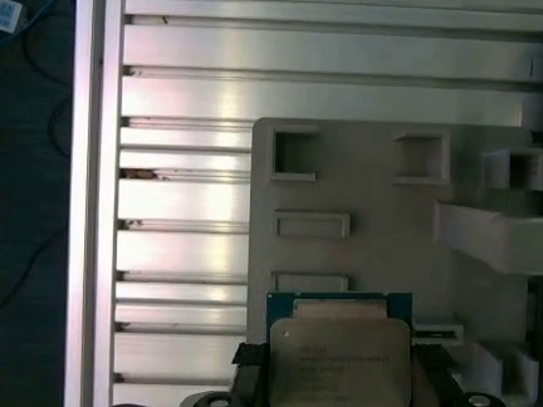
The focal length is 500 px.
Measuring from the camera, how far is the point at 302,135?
1.229ft

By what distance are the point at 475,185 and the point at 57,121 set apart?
106.9 cm

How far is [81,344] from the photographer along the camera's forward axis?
397 millimetres

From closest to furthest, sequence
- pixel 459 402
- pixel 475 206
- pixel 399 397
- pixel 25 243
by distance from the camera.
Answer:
1. pixel 459 402
2. pixel 399 397
3. pixel 475 206
4. pixel 25 243

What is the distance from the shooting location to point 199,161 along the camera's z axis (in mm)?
387

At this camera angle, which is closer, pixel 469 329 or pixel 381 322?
pixel 381 322

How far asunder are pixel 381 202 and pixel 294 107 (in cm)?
9.9

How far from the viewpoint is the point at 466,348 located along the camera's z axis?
0.38 m

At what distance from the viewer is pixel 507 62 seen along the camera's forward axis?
0.37m

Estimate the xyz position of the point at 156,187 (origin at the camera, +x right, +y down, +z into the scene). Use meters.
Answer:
(-0.088, -0.013, 0.390)

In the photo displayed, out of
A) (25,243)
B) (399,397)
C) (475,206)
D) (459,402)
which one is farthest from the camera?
(25,243)

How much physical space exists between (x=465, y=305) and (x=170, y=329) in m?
0.23

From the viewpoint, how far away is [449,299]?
1.244 feet

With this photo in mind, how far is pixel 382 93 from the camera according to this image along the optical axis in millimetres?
376

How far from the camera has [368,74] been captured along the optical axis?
37.7 centimetres

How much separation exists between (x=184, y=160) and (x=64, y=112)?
923 millimetres

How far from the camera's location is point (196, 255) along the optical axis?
39.1 cm

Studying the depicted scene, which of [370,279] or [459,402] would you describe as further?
[370,279]

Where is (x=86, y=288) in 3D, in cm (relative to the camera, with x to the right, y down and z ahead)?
(-14.1, 6.4, 39.5)

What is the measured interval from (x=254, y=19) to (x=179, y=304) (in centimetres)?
22.8

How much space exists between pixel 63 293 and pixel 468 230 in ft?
3.70

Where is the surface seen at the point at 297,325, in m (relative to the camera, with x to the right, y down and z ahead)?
(0.008, 0.036, 0.147)

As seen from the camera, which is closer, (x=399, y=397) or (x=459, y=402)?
(x=459, y=402)
